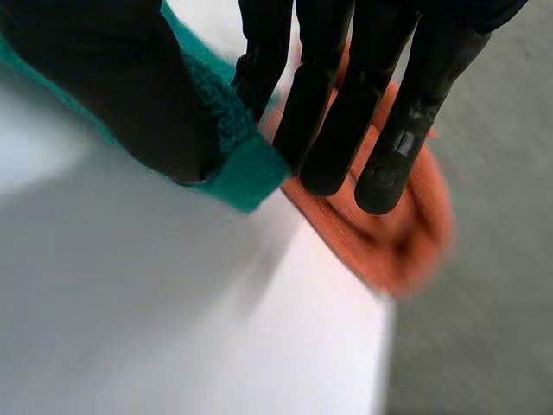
### What's the z-distance of the spot at (505,113) from the camera?
a: 0.313 meters
b: 0.171 meters
c: 0.571 meters
d: 0.094 meters
c

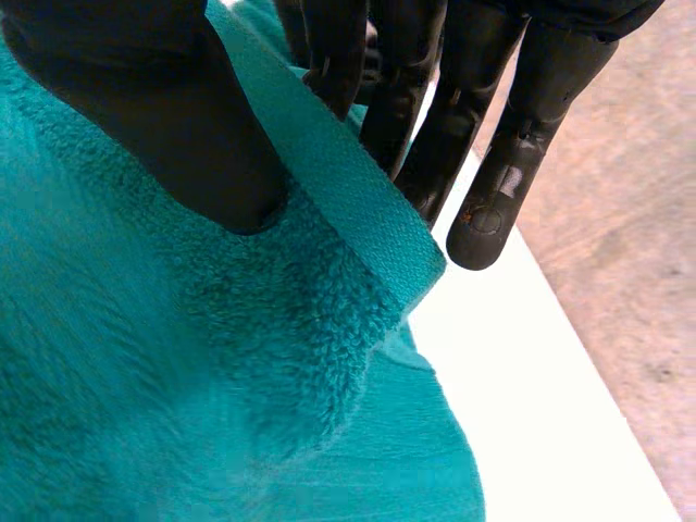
### What's the z-distance of the spot at (641,411) from the camera?
a: 0.587 meters
b: 1.244 meters
c: 0.277 meters
d: 2.637 meters
a

